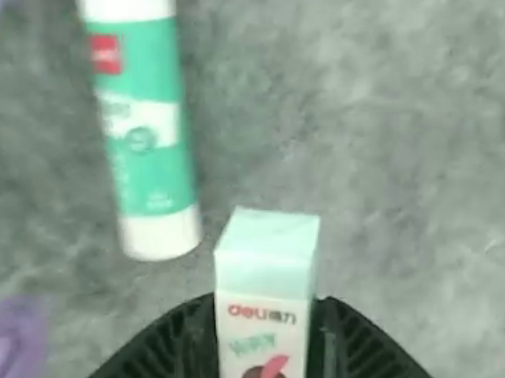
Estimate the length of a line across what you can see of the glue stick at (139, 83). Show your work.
Physical size ~ 2.0 cm
Edge pixels: (96, 90), (182, 78)
Size in the image = sqrt((182 - 96)**2 + (90 - 78)**2) = 87 px
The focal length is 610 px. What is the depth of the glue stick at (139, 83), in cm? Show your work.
Depth = focal length * physical size / size in the image = 610 * 2.0 / 87 = 14.0 cm
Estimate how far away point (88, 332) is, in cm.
19.3
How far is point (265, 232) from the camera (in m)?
0.123
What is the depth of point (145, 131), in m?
0.148
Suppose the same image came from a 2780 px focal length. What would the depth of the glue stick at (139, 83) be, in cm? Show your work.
Depth = focal length * physical size / size in the image = 2780 * 2.0 / 87 = 63.9 cm
